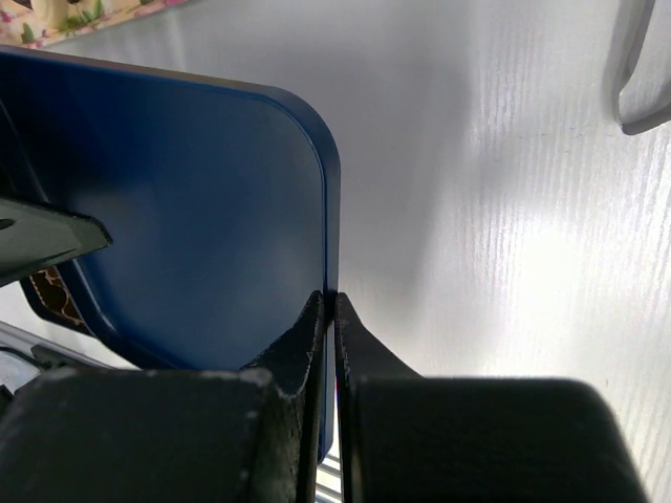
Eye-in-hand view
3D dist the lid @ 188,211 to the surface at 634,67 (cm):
19.8
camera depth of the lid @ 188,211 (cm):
18.6
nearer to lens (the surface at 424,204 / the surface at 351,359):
surface at 351,359
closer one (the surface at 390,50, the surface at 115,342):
surface at 390,50
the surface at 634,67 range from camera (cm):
16.6
